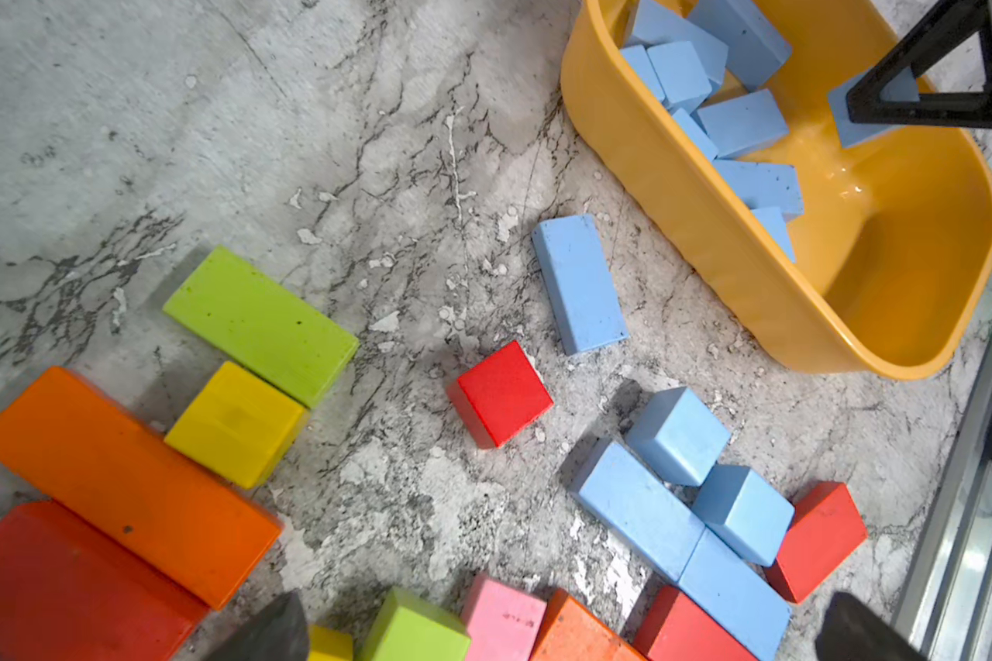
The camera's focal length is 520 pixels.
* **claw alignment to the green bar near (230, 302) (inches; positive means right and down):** -5, +0
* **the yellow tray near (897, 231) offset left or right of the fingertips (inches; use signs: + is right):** +8
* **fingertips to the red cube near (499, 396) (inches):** 4
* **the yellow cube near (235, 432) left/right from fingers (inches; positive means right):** -4
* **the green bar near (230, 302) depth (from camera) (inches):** 7
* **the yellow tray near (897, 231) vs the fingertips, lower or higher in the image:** higher
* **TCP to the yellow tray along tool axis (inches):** 10
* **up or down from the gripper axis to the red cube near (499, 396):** down
